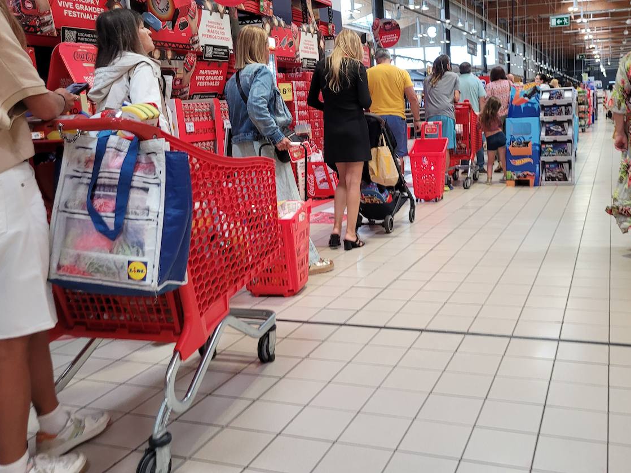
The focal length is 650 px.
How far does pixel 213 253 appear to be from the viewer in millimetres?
2329

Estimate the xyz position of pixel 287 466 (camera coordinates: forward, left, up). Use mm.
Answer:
(2155, 91, -761)

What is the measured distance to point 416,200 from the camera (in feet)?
26.0

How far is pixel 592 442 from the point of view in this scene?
213 cm

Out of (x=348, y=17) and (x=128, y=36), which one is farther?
(x=348, y=17)

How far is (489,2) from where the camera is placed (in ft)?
85.2

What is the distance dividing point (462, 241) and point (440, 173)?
2.22m

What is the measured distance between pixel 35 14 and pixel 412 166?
4777 millimetres

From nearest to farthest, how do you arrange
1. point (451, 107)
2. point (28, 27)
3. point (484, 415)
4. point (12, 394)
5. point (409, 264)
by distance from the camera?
1. point (12, 394)
2. point (484, 415)
3. point (28, 27)
4. point (409, 264)
5. point (451, 107)

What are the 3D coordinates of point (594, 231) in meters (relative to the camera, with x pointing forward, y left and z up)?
(5.54, -2.41, 0.04)

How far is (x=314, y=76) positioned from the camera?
5.18 meters

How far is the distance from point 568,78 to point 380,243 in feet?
158

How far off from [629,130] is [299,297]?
2.57 metres

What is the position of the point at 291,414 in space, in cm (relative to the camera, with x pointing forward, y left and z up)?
(252, 9, -69)

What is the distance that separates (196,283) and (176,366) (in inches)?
11.2

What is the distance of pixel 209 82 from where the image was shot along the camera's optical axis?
5869mm

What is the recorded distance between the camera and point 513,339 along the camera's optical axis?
3.14 metres

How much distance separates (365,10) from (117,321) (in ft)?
47.7

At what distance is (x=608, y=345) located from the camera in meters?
2.97

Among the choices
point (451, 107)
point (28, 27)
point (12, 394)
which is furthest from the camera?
point (451, 107)

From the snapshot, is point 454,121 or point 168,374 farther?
point 454,121

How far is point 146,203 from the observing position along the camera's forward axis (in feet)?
6.32

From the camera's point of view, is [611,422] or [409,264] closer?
[611,422]
